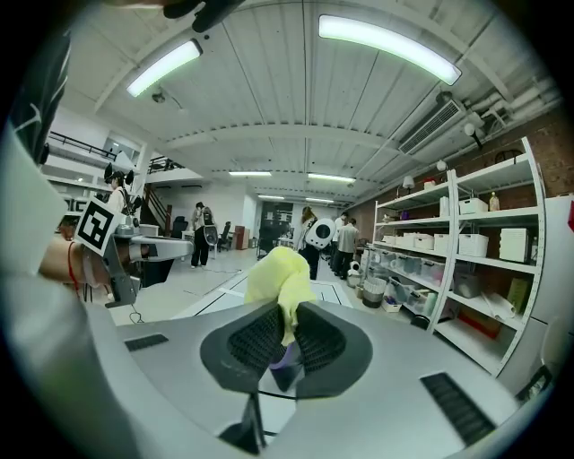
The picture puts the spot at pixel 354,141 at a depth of 195 cm.
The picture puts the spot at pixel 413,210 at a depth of 228 cm.
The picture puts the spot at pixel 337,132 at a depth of 196 cm.
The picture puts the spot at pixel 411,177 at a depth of 182 cm.
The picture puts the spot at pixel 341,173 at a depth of 371 cm.
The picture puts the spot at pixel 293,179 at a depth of 462 cm.
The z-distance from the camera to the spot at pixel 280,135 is 210 cm.
